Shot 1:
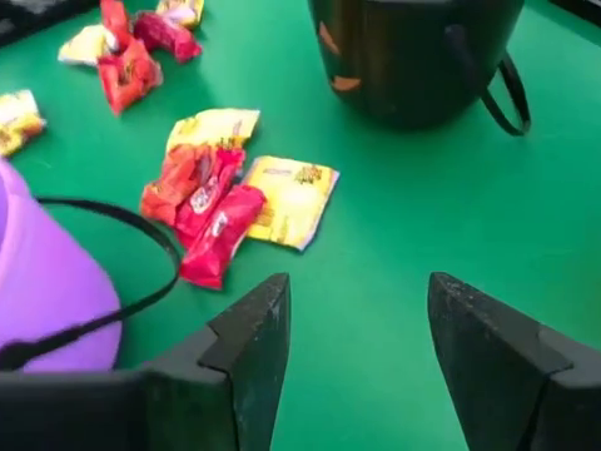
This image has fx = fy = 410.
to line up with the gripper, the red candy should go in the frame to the right.
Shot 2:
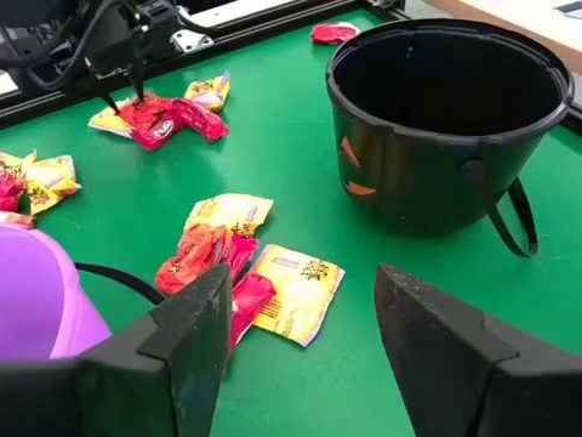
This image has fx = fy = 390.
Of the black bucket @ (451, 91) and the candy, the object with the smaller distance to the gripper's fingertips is the candy.
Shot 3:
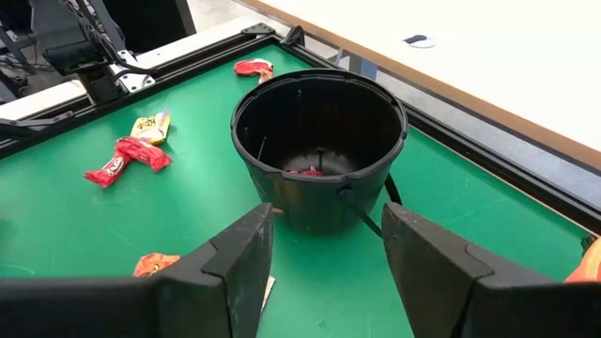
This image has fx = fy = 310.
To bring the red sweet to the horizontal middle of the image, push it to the right.
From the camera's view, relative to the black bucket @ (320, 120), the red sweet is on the left.
